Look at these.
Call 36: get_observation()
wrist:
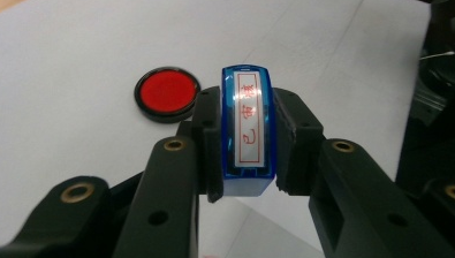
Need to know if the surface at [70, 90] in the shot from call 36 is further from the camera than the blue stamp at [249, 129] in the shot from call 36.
Yes

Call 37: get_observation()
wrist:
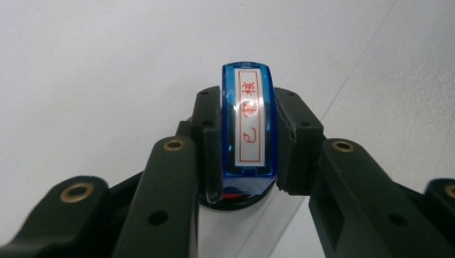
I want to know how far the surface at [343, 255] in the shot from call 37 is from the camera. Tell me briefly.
It's about 63 millimetres away.

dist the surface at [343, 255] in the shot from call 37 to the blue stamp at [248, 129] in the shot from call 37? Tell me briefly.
My estimate is 46 millimetres.

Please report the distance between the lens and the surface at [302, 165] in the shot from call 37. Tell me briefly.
The camera is 85 millimetres from the surface at [302, 165] in the shot from call 37.

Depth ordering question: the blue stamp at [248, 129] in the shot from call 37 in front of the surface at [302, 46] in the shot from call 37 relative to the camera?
Yes

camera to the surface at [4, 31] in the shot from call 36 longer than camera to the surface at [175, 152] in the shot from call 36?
Yes

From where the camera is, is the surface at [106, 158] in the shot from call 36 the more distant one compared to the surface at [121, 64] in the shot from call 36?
No

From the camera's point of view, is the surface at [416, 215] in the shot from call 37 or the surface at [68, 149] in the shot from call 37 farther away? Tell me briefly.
The surface at [68, 149] in the shot from call 37 is deeper.

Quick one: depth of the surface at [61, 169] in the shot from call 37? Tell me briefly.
Maybe 152 millimetres.

